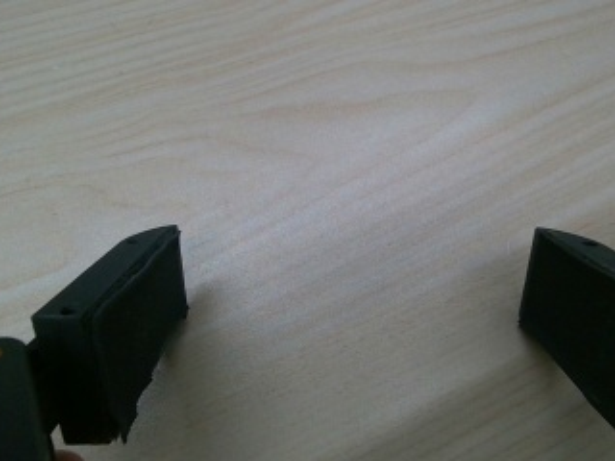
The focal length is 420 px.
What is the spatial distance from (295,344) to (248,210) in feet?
0.128

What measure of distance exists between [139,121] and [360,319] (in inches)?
3.57

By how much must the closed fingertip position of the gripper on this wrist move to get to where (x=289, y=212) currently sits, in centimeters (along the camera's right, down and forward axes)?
(-1.7, -1.3, 0.1)

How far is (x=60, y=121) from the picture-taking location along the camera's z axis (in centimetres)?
13.2

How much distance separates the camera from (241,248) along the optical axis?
0.360 ft

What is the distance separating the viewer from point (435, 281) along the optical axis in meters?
0.104

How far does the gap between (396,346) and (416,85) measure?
8.5 centimetres

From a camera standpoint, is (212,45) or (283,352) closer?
(283,352)

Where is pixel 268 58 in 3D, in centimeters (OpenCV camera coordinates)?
(-1.3, -5.9, 14.3)

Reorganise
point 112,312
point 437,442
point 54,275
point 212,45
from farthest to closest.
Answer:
1. point 212,45
2. point 54,275
3. point 437,442
4. point 112,312

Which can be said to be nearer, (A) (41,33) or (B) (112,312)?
(B) (112,312)

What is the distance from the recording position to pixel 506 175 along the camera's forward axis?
0.388 ft

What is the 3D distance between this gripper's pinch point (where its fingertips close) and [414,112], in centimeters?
5.2

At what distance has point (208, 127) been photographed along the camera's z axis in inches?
5.08

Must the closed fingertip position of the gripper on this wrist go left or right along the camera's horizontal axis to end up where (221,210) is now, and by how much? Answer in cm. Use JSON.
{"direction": "left", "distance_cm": 3.6}

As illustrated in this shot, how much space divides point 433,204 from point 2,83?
145mm

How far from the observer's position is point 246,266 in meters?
0.107

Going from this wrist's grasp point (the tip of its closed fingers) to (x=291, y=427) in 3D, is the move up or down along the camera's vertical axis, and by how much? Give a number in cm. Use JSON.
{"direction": "down", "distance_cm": 3.5}

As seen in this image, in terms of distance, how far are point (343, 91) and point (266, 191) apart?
45 millimetres

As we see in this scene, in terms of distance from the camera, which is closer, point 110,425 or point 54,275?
point 110,425

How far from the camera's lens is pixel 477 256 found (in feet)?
0.351

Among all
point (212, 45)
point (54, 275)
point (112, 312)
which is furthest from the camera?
point (212, 45)

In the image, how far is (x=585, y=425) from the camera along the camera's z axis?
3.46 inches

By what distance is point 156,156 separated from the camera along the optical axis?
0.409ft

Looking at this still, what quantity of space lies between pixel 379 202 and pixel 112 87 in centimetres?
9.6

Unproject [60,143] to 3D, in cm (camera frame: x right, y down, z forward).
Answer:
(-7.5, -2.7, 12.8)

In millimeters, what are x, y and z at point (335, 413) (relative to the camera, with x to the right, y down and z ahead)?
(6, 40, 91)
